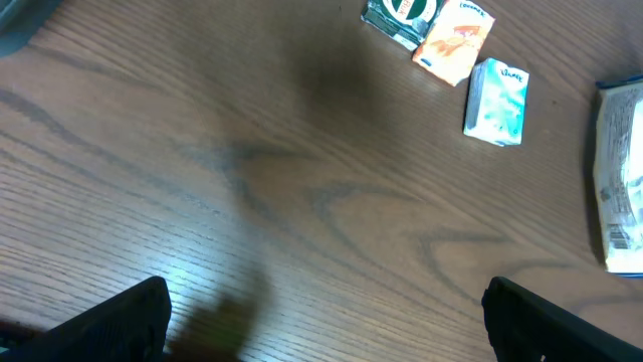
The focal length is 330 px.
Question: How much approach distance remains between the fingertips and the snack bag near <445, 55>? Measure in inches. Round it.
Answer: 10 inches

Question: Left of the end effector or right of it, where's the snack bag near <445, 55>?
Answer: right

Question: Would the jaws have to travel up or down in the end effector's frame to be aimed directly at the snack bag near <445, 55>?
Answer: up

